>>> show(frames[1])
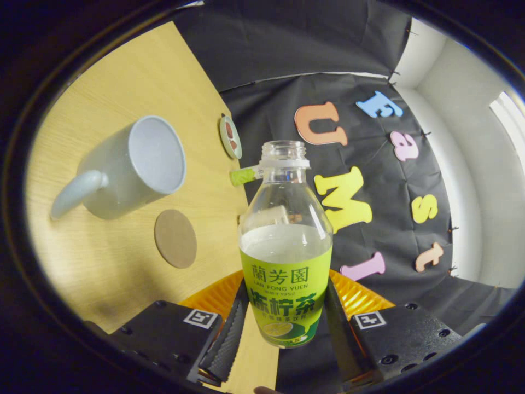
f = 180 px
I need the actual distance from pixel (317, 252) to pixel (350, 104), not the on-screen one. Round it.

1.19 m

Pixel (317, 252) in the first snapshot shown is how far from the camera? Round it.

0.09 m

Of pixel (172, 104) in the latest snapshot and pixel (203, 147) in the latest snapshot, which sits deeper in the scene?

pixel (203, 147) in the latest snapshot

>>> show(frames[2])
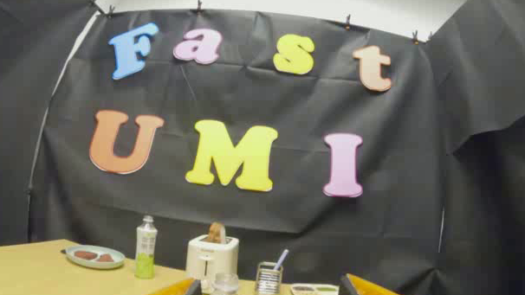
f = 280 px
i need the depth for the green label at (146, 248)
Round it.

0.70 m

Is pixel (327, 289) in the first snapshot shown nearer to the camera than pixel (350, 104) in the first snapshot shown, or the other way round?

pixel (327, 289) in the first snapshot shown

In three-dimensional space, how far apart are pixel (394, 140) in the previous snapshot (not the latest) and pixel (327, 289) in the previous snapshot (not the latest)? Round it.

1.15 m

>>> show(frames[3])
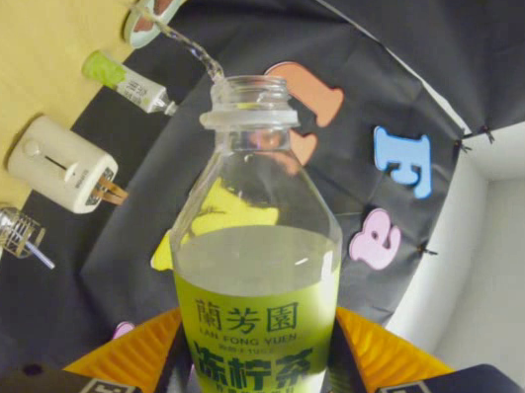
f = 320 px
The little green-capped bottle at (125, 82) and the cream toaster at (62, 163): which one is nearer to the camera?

the cream toaster

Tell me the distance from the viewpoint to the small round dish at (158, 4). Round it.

0.53 m

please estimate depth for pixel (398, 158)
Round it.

1.17 m

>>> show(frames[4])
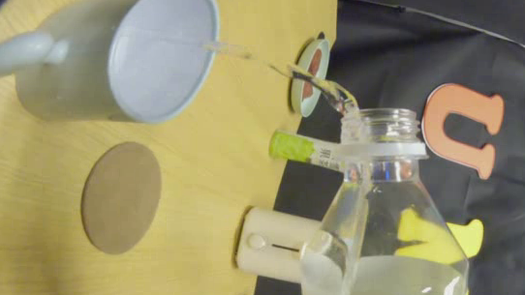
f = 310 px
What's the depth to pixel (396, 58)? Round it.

0.92 m

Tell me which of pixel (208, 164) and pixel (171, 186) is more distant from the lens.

pixel (208, 164)

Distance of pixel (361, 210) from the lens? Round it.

0.09 m

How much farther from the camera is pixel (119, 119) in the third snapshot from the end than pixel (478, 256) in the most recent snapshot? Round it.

0.43 m

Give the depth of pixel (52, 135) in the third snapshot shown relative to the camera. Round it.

0.44 m

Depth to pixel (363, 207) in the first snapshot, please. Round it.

0.79 m

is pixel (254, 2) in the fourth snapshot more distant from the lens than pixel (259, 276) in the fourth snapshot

no

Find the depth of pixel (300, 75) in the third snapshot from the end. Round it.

1.15 m

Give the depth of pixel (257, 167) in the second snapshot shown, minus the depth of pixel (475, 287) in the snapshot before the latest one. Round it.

-0.62 m

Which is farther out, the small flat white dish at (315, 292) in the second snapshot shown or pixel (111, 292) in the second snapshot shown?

the small flat white dish at (315, 292) in the second snapshot shown

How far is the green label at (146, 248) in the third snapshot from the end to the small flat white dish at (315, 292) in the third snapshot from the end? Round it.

0.50 m

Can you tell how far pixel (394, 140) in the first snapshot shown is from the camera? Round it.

0.81 m

